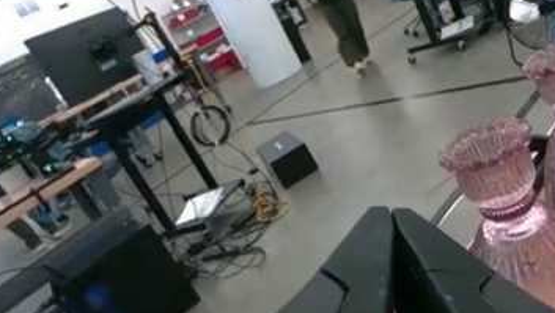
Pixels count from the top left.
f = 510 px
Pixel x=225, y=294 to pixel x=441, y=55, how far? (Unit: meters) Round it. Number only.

2.5

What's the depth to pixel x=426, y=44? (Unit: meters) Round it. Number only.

4.0

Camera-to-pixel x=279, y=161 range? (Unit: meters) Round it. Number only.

3.3

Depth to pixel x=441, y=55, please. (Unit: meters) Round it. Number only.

3.9

